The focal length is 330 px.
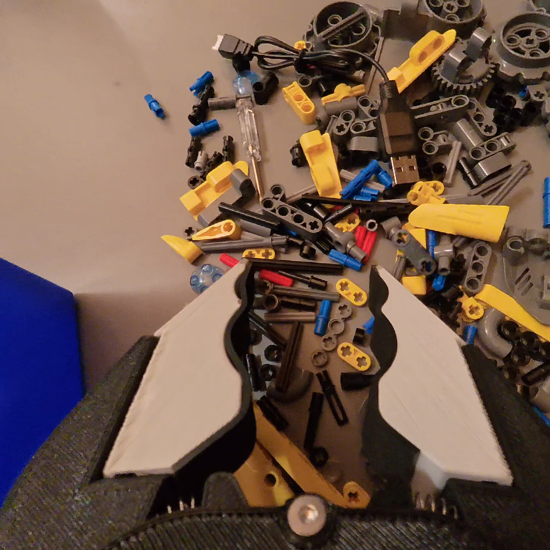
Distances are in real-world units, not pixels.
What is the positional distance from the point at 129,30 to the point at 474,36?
0.197 metres

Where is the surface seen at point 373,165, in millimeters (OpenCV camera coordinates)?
(49, -51, 161)

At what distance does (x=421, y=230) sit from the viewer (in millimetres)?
144

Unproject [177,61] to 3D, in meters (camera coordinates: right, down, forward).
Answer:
(-0.054, -0.121, 0.214)

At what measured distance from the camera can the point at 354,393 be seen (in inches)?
5.33

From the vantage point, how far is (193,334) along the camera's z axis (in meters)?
0.097

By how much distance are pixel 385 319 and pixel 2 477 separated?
128 mm

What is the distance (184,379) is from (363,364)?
0.269 feet

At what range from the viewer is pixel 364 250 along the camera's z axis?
151mm

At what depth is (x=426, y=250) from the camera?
14.0 cm

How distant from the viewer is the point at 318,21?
0.186 m

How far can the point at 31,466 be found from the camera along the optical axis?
0.216 feet

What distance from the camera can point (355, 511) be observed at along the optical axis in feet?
0.160

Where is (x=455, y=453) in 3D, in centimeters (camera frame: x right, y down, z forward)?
(3.6, 3.5, 5.8)

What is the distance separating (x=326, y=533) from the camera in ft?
0.152
